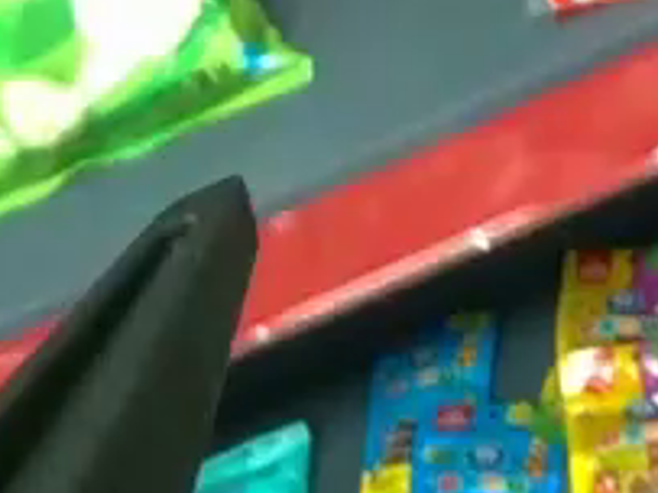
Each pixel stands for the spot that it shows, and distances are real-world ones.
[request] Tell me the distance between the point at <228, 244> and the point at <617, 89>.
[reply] 25.5 centimetres
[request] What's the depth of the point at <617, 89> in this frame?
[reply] 34.9 centimetres
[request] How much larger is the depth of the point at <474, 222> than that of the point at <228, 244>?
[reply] 25.6 centimetres
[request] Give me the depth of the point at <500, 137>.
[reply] 36.7 centimetres
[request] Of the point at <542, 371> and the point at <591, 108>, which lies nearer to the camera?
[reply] the point at <591, 108>
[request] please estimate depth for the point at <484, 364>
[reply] 80.9 centimetres
